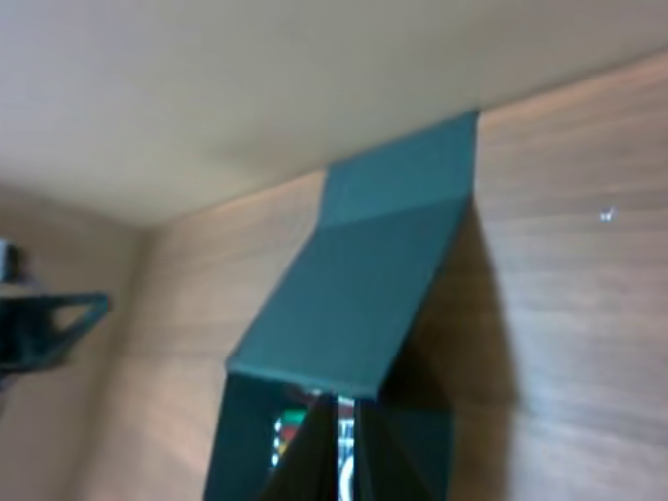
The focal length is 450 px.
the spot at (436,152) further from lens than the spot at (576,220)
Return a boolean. True
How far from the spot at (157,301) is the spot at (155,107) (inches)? The actual distance between the spot at (155,107) and the spot at (157,301) is close to 17.4 inches.
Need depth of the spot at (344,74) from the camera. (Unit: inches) From where the picture was taken, the spot at (344,74) is about 14.5 inches away.
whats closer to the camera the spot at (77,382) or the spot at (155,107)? Of the spot at (77,382) and the spot at (155,107), nearest the camera position is the spot at (155,107).
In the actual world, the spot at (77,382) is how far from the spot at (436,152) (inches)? The segment joining the spot at (77,382) and the spot at (436,152) has a length of 35.3 inches.
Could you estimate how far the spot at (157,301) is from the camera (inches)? From the lens, the spot at (157,301) is about 32.9 inches away.
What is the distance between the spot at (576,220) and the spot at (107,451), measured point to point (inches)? Going straight from the spot at (576,220) to the spot at (107,451) covers 34.8 inches.
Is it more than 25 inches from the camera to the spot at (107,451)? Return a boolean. True
